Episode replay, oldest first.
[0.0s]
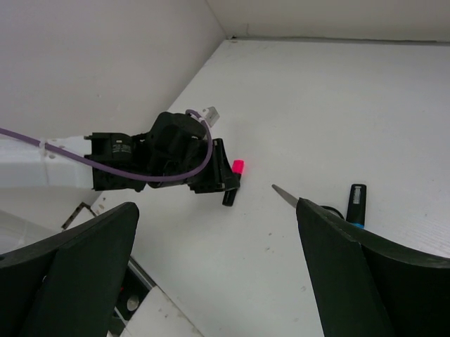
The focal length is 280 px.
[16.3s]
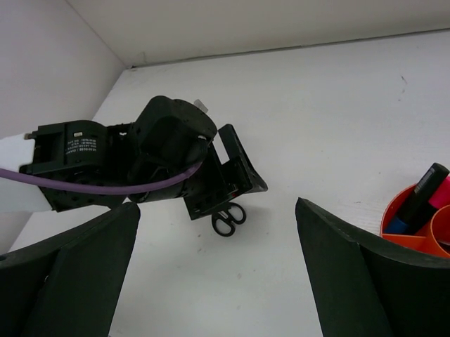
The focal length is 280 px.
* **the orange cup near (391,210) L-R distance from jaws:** right: 20.3 centimeters
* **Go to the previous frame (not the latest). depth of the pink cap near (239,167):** 59.3 centimeters
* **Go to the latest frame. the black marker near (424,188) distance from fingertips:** 27.3 centimeters
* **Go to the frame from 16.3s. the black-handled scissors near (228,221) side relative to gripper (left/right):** right
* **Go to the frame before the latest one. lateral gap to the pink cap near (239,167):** right: 3.5 centimeters
